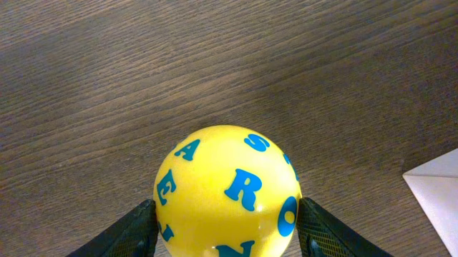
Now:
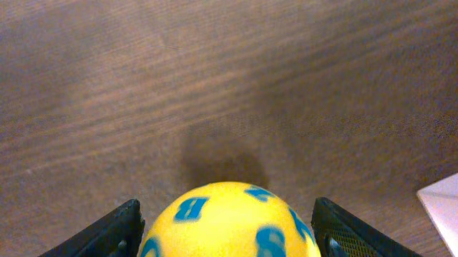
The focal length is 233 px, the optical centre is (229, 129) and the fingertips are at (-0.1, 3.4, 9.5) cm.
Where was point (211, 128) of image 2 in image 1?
[218, 123]
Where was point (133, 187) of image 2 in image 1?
[151, 176]
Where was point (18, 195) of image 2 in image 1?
[51, 186]
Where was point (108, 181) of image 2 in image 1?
[128, 172]
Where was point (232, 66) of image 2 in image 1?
[235, 67]
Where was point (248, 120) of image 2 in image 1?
[251, 115]
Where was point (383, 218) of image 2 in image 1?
[373, 199]
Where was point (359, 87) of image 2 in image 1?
[349, 83]
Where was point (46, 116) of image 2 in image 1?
[71, 116]
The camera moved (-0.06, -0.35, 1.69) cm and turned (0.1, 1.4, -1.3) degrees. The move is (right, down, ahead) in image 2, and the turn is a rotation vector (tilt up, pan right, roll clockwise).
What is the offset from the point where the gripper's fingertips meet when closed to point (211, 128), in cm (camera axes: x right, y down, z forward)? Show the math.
Same point in image 1: (218, 123)
Lens distortion: small
Corrected for the turn = (218, 123) rotated by (-0.1, -1.4, 1.3) degrees = (212, 123)
Shift in y = 123 - 128 = -5 px, too small to triangulate
Depth ≈ 13.3 cm
Right of the camera = (x - centre x) · depth / focal length = (211 - 229) · 13.3 / 233 = -1.0 cm
Down from the camera = (y - centre y) · depth / focal length = (128 - 129) · 13.3 / 233 = -0.1 cm
Offset = (right, down, depth) - fingertips = (-1.0, -0.1, 13.3) - (-0.1, 3.4, 9.5) = (-0.9, -3.5, 3.8) cm
Would the fingertips close on that exact spot? no
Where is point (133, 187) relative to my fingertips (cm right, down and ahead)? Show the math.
Same point in image 1: (151, 176)
Lens distortion: small
Corrected for the turn = (151, 176) rotated by (-0.1, -1.4, 1.3) degrees = (144, 175)
Shift in y = 175 - 187 = -12 px
Pixels from centre = 175 - 129 = 46 px
Depth = (focal length · move down - pixels from centre · move ahead) / shift = (233 · (-0.35) - 46 · 1.69) / (-12) = (-81.55 - 77.74) / (-12) = -159.29 / (-12) = 13.3 cm
Right of the camera = (x - centre x) · depth / focal length = (133 - 229) · 13.3 / 233 = -5.5 cm
Down from the camera = (y - centre y) · depth / focal length = (187 - 129) · 13.3 / 233 = 3.3 cm
Offset = (right, down, depth) - fingertips = (-5.5, 3.3, 13.3) - (-0.1, 3.4, 9.5) = (-5.4, -0.1, 3.8) cm
Would the fingertips close on that exact spot? no
